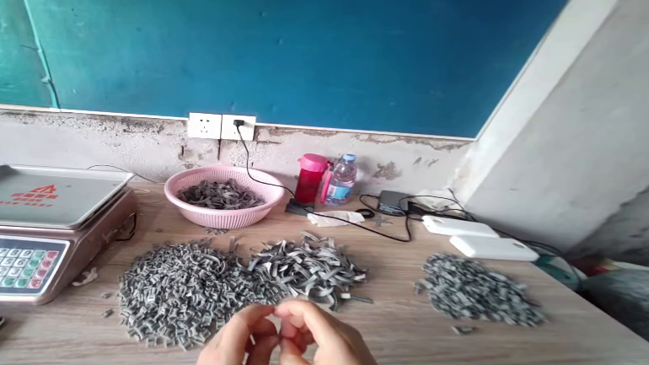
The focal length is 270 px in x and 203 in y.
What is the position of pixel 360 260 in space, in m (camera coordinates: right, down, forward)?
(0.066, 0.214, 0.605)

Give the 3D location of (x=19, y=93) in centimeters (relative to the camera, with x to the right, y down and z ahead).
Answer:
(-73.3, -29.0, 46.4)

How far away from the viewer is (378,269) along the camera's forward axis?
1.918 ft

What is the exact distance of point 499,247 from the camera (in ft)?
2.418

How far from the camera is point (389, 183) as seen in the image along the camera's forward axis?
92.3 centimetres

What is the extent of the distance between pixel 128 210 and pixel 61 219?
0.154m

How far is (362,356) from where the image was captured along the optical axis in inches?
9.15

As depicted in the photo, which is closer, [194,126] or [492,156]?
[194,126]

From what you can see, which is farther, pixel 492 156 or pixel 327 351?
pixel 492 156

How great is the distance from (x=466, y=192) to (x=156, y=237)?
857 millimetres

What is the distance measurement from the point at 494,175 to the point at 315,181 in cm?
48.2

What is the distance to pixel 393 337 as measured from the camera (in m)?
0.447

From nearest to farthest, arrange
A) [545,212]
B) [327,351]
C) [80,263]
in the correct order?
[327,351], [80,263], [545,212]

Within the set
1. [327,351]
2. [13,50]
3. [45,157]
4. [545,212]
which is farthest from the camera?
[545,212]

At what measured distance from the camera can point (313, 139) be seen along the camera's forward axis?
753mm

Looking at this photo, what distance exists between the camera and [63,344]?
277 mm

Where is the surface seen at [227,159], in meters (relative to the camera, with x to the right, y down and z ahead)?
(-0.280, -0.090, 0.727)

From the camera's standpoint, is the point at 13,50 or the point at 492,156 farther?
the point at 492,156

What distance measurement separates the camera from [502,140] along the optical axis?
2.701 ft

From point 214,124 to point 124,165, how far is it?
32.2cm

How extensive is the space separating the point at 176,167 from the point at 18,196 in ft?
1.223

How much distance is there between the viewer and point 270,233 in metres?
0.609

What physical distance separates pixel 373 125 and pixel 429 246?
421 mm
